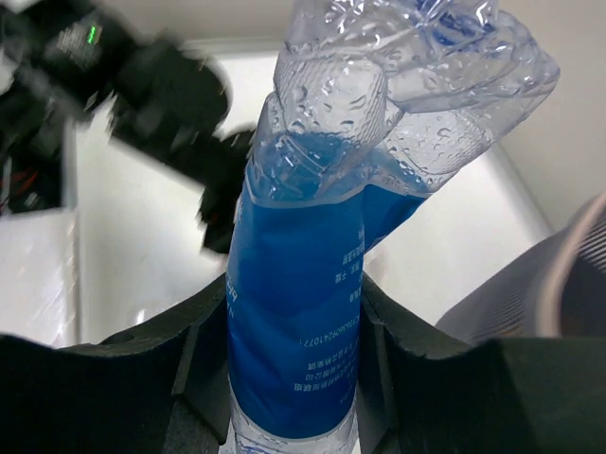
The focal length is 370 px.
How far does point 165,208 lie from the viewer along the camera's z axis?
55.8 centimetres

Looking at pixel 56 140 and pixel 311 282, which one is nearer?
pixel 311 282

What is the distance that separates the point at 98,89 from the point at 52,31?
0.045 meters

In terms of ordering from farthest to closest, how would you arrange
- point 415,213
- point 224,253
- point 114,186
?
point 415,213 > point 114,186 > point 224,253

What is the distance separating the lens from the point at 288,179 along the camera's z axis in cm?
8.5

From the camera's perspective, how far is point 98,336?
46.0 cm

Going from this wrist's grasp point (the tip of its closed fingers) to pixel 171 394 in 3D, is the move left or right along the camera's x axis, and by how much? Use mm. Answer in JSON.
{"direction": "left", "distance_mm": 20}

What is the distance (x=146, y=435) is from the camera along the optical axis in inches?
2.54

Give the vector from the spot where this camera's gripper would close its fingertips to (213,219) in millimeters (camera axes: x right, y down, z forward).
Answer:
(-94, -24, 230)

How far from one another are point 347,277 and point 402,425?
0.119 ft

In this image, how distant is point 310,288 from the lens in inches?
3.52

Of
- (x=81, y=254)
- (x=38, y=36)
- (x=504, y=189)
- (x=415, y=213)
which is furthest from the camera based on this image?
(x=504, y=189)

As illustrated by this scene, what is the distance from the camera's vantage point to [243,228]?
0.093 meters

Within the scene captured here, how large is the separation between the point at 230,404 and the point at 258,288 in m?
0.047

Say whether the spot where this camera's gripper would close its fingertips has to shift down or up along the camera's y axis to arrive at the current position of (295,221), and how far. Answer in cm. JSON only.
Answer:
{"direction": "up", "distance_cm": 2.0}

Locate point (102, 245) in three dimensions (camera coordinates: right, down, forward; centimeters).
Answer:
(-29.2, 3.0, 51.6)

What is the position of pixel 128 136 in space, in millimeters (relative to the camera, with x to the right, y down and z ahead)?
(-148, -71, 298)

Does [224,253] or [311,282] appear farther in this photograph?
[224,253]

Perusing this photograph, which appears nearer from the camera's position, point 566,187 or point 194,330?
point 194,330

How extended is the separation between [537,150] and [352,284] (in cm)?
67.9

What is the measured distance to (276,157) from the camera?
0.087m

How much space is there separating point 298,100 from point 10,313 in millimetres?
539

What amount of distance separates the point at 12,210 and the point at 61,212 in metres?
0.062

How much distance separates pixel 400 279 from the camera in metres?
0.562

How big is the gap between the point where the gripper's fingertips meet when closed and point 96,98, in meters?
0.232

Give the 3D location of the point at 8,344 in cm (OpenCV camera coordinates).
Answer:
(-3.0, 1.2, 3.7)

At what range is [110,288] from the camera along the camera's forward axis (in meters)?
0.490
